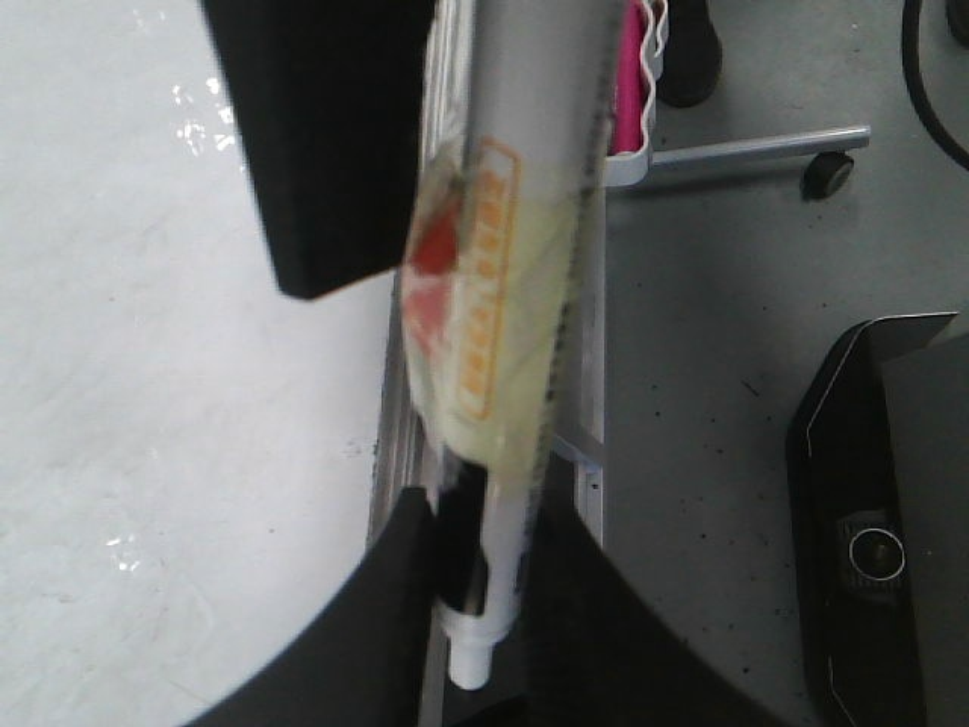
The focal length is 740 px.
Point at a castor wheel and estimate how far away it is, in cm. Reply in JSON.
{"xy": [825, 173], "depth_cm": 103.3}
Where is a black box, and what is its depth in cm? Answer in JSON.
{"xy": [886, 502], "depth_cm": 75.0}
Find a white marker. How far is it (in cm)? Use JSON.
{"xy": [507, 273], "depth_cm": 8.3}
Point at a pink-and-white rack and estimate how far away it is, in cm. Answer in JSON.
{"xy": [636, 78], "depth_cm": 38.3}
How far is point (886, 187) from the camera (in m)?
1.029
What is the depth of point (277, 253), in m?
0.100
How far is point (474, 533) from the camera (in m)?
0.100
